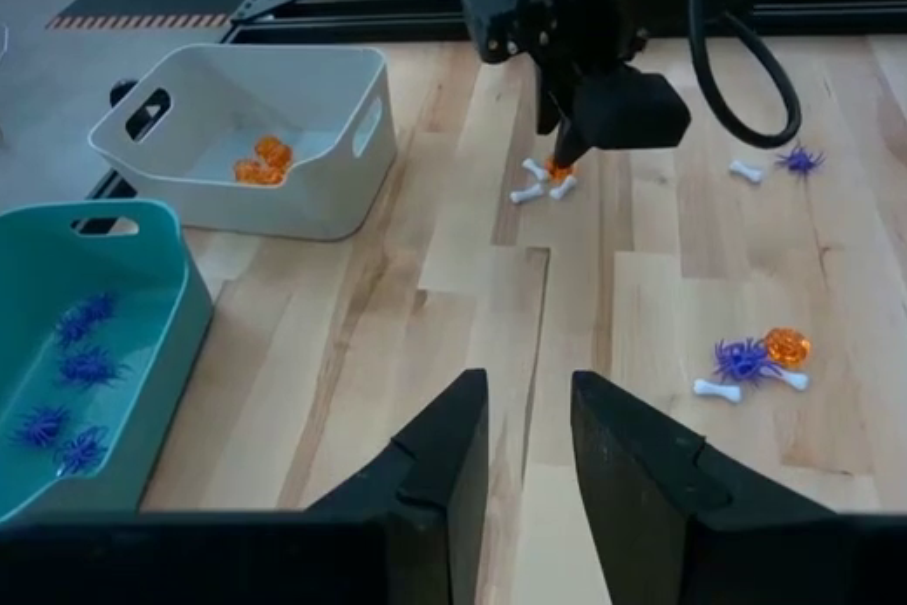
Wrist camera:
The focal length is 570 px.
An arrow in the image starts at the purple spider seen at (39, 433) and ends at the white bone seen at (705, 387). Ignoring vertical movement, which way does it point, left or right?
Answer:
Right
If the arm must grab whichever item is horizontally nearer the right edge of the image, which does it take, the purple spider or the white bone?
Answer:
The white bone
